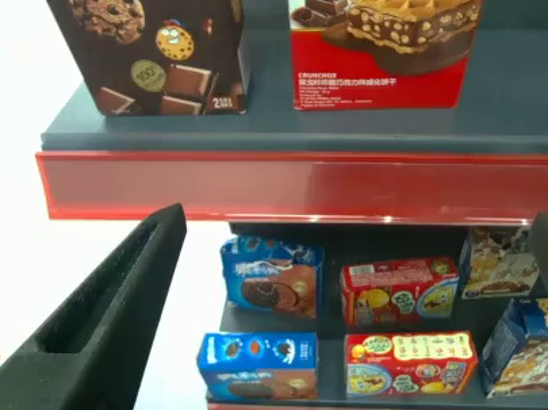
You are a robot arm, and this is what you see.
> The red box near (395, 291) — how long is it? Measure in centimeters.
Approximately 14.4cm
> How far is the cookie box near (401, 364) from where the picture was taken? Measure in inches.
Approximately 19.5in
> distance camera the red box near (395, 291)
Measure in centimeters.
Approximately 55.1cm
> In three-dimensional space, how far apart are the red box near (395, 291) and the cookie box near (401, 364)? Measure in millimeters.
Approximately 95mm
